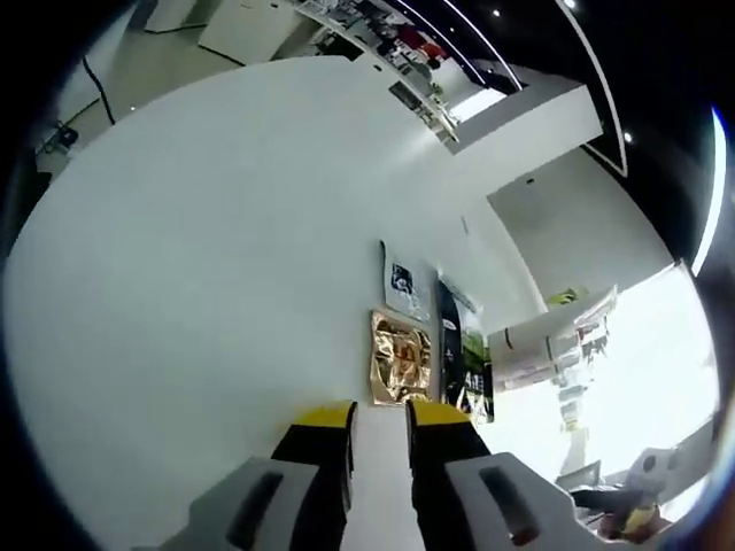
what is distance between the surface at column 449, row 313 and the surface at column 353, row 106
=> Best guess: 0.340 meters.
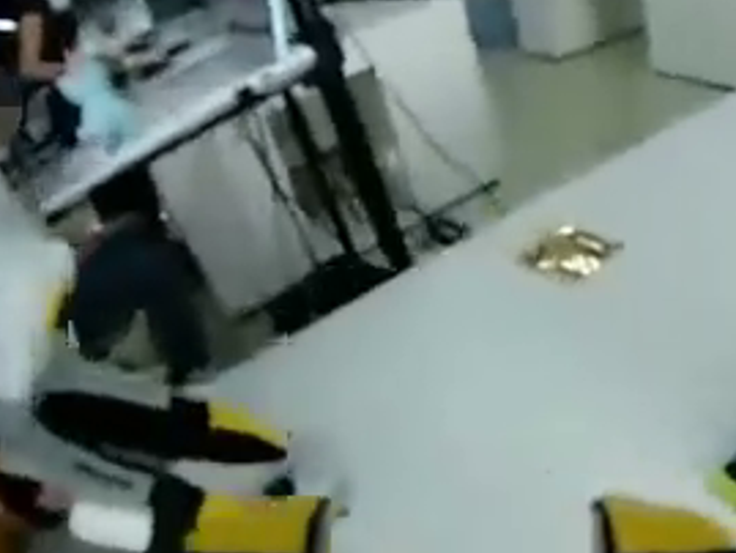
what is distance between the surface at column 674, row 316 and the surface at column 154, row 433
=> Best guess: 0.319 meters.
